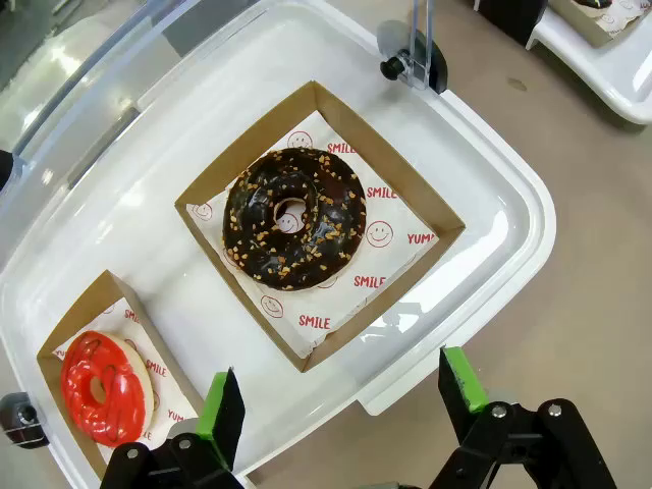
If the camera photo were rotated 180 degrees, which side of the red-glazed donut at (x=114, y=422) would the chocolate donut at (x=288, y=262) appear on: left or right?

Left

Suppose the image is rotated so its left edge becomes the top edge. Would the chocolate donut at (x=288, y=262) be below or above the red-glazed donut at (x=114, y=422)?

Below

